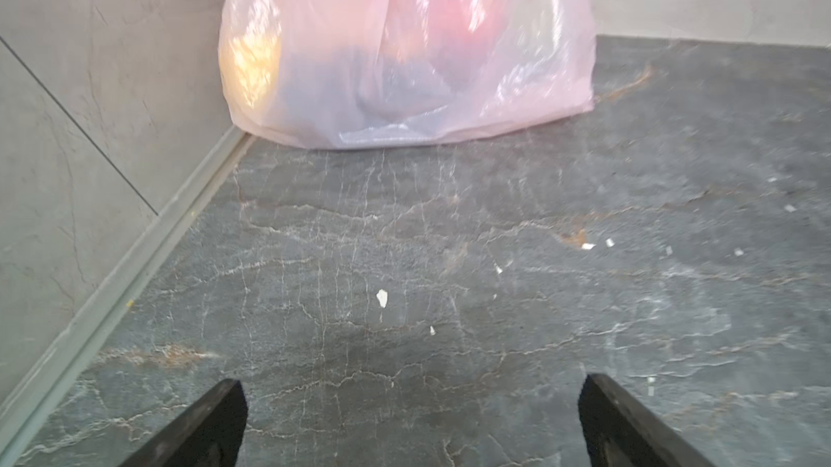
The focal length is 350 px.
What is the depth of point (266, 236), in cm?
23.4
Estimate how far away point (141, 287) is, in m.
0.21
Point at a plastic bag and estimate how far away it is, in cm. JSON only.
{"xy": [408, 28], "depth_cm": 22.4}
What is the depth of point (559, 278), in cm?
20.2
